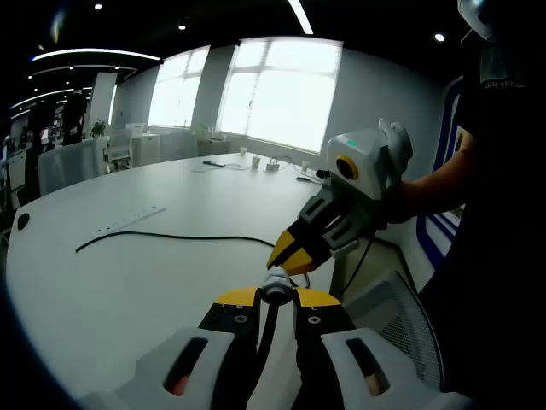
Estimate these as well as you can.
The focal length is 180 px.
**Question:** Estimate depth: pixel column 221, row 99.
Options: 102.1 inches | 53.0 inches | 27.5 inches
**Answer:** 102.1 inches

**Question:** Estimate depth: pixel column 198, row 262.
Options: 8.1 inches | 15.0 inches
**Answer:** 15.0 inches

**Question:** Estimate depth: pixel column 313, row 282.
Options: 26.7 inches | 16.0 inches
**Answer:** 16.0 inches

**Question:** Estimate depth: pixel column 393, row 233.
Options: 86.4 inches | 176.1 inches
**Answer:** 86.4 inches

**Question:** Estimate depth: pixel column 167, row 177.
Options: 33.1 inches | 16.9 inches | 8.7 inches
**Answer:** 33.1 inches

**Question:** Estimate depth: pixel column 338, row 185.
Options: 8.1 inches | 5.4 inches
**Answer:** 8.1 inches

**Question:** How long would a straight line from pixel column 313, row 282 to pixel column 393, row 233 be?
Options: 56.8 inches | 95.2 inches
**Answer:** 95.2 inches

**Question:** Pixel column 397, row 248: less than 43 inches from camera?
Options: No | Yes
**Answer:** No

